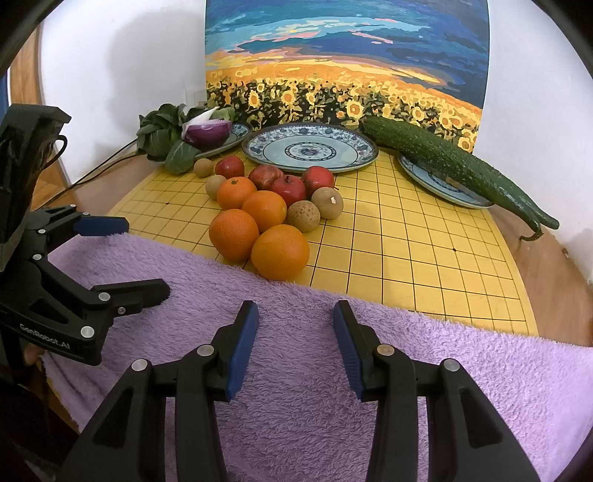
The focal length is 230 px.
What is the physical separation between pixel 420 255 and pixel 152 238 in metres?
0.231

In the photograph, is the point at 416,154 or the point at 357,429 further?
the point at 416,154

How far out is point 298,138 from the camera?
0.320m

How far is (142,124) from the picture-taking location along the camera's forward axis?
24.1 centimetres

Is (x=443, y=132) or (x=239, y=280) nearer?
(x=239, y=280)

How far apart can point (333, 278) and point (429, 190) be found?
7.23 inches

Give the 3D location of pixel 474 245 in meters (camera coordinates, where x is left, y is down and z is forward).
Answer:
(-0.172, -0.003, 0.173)

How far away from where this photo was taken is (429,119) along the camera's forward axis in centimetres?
27.8

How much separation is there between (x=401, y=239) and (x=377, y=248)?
27 mm

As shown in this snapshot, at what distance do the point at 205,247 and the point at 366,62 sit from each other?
0.344 metres

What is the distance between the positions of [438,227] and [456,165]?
3.71 inches

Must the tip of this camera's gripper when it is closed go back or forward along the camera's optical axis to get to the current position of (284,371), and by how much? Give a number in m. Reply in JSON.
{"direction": "back", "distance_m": 0.029}

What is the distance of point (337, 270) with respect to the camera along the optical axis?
0.155 m

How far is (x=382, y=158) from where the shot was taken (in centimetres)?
29.0

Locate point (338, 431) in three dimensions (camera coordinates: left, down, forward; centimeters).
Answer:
(-1.9, 8.4, 7.9)

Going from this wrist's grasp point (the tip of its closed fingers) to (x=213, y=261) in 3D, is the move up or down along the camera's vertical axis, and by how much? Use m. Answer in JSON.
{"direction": "up", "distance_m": 0.027}

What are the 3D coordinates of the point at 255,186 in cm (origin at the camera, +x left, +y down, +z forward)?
(3.7, -5.6, 19.8)

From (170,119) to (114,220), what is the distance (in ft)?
0.530

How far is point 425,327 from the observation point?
0.375 ft

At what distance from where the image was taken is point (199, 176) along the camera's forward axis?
0.807 ft

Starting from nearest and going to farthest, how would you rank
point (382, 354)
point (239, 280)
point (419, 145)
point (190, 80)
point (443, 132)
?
point (382, 354), point (239, 280), point (419, 145), point (443, 132), point (190, 80)

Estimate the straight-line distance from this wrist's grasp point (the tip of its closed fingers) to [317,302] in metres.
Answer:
0.012

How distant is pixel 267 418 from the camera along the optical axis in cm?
8.3

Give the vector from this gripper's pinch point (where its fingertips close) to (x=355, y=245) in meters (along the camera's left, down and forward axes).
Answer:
(-0.044, -0.039, 0.042)

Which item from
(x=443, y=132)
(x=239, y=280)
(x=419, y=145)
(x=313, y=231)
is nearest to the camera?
(x=239, y=280)

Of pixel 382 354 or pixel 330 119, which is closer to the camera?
pixel 382 354

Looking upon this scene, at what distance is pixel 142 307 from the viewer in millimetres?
109
